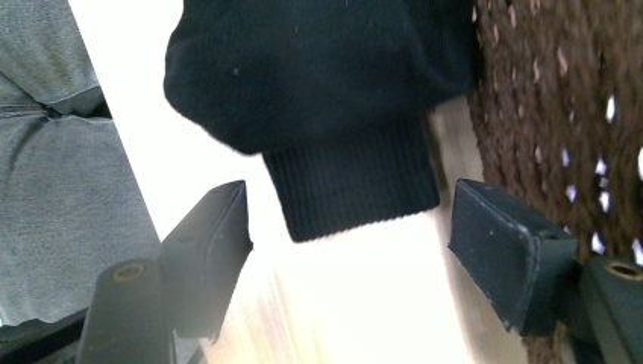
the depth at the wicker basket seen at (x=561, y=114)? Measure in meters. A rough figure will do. ~0.09m.
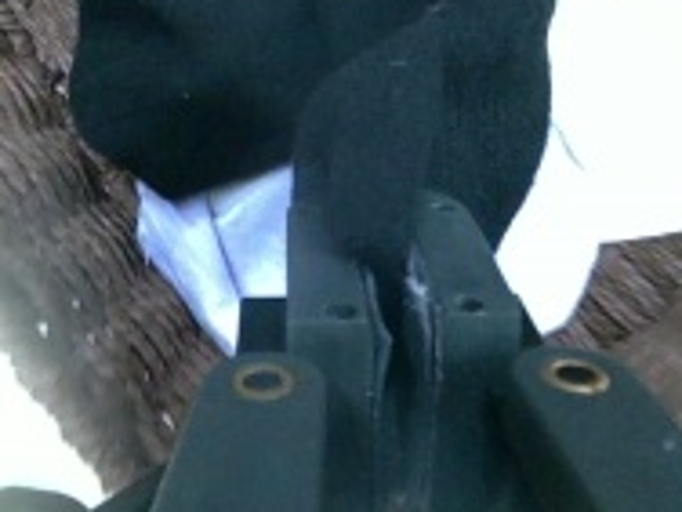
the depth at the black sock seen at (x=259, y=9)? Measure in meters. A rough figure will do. ~0.21m.
